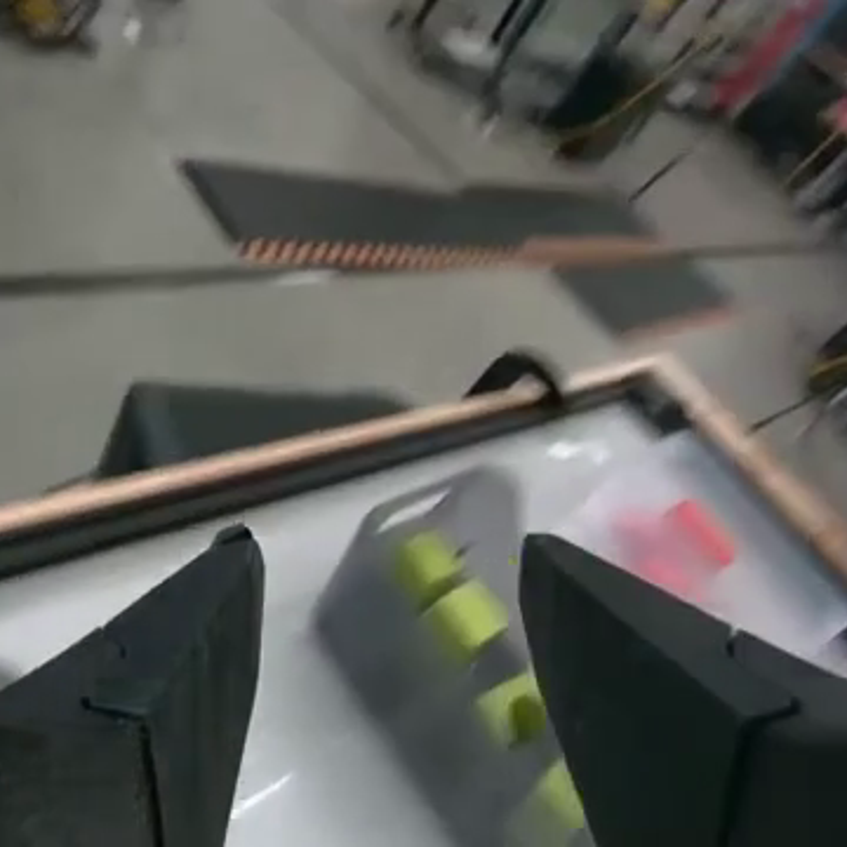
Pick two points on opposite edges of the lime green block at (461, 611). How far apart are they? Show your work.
Real size ~ 3.2 cm
Opposite edges: (446, 593), (486, 642)
Size in pixels = sqrt((486 - 446)**2 + (642 - 593)**2) = 63 px
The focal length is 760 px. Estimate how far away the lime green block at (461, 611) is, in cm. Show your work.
Distance = focal length * real size / size in pixels = 760 * 3.2 / 63 = 38.6 cm
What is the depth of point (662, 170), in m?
4.66
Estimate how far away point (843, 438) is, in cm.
322.7
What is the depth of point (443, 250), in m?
2.74
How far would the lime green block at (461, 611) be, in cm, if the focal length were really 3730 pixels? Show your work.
Distance = focal length * real size / size in pixels = 3730 * 3.2 / 63 = 189.5 cm
